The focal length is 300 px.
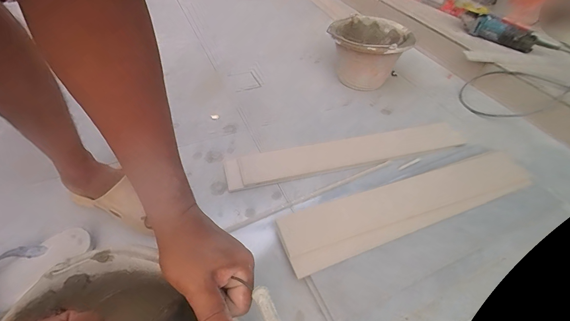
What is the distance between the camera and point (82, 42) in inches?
8.87

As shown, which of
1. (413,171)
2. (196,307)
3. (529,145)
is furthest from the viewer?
(529,145)

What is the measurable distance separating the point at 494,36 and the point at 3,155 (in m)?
1.586

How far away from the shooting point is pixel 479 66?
1002 millimetres

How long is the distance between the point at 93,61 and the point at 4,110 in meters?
0.342

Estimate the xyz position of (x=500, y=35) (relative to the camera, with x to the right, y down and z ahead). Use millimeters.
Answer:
(794, -461, 1099)

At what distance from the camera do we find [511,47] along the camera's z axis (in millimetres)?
1090

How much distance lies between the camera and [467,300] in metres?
0.530

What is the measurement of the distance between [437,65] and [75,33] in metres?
1.226

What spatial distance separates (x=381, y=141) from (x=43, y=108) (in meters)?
0.723

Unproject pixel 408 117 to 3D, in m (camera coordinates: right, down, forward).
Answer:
(0.368, -0.128, 0.883)

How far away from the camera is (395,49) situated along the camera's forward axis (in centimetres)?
83.7

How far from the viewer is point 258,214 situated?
0.633m

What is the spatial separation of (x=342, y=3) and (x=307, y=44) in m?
0.530

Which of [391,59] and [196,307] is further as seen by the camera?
[391,59]

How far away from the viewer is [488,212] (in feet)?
2.071

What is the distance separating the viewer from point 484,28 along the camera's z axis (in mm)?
1130

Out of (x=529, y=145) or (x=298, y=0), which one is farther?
(x=298, y=0)

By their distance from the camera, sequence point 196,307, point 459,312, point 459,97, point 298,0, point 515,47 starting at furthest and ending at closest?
point 298,0 > point 515,47 > point 459,97 > point 459,312 > point 196,307

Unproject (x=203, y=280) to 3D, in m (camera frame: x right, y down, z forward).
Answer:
(-0.066, 0.098, 0.242)

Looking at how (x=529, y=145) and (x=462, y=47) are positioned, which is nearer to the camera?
(x=529, y=145)

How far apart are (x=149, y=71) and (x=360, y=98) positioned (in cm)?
78.1

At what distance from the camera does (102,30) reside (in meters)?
0.223
